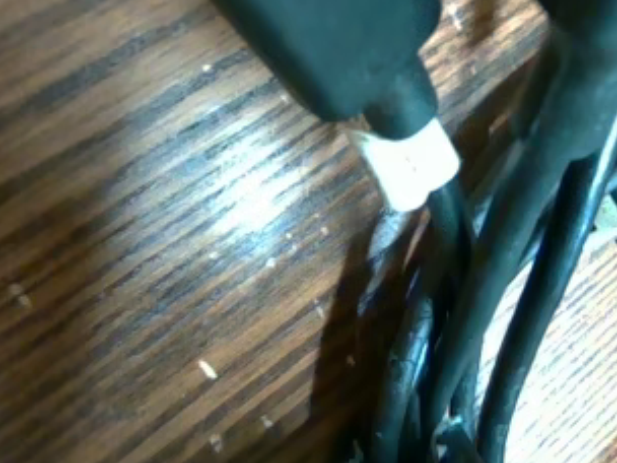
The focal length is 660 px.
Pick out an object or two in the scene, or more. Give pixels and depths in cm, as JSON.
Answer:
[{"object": "white collar", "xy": [410, 161], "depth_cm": 6.7}]

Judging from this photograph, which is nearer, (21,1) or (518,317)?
(21,1)

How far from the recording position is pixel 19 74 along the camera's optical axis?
6.7 centimetres

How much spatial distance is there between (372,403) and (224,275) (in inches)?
1.24

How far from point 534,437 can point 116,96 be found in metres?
0.09

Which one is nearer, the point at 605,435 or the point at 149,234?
the point at 149,234

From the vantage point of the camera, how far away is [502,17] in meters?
0.09

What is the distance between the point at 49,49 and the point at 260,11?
0.03 metres

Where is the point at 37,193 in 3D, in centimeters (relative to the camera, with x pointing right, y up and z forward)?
(-2.7, 0.4, 7.1)

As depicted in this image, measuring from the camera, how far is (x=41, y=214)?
0.235 ft

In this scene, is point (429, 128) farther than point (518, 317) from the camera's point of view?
No

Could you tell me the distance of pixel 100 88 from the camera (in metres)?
0.07

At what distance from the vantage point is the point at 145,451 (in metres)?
0.09

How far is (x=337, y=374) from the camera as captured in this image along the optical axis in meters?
0.09

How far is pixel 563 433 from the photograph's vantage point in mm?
117

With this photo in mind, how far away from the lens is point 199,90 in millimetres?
73

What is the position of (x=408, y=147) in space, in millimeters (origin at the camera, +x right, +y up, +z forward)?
(10, 8, 65)
